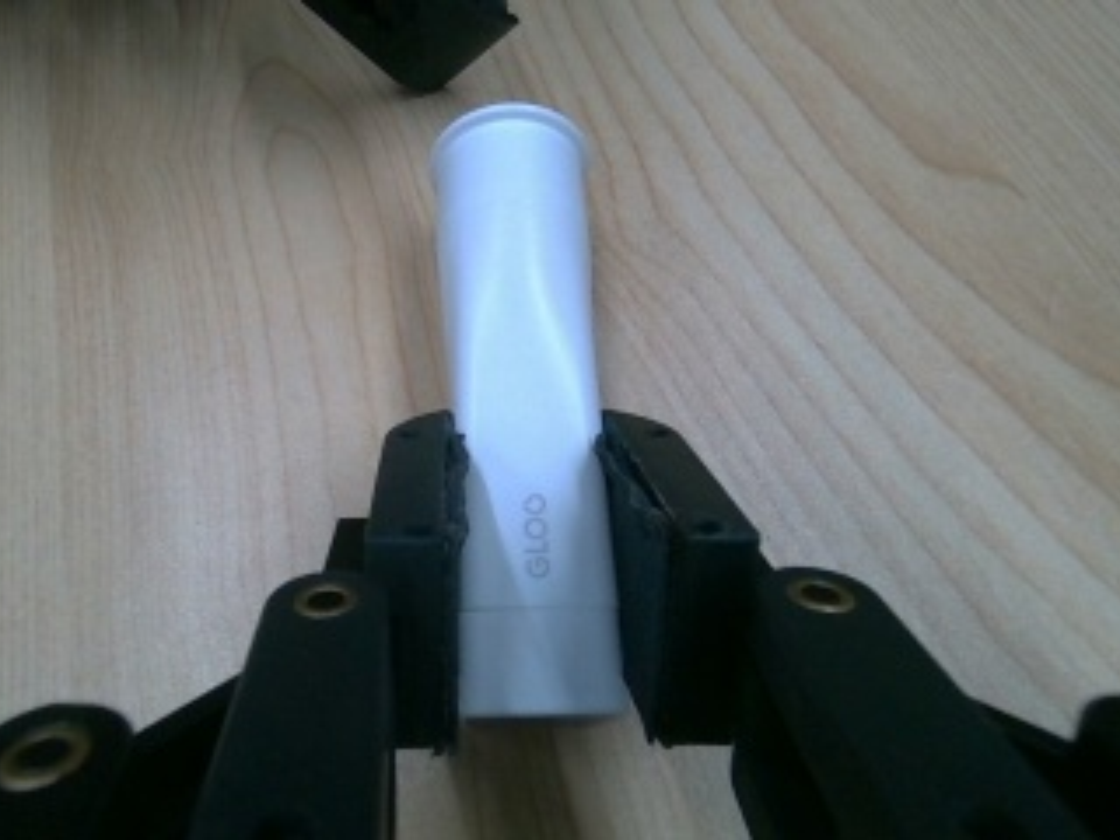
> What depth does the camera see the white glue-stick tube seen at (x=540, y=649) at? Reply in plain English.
The camera's distance to the white glue-stick tube seen at (x=540, y=649) comes out to 7.2 cm.
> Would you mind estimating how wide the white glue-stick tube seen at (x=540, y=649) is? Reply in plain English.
From the image, the width of the white glue-stick tube seen at (x=540, y=649) is estimated at 1.6 cm.
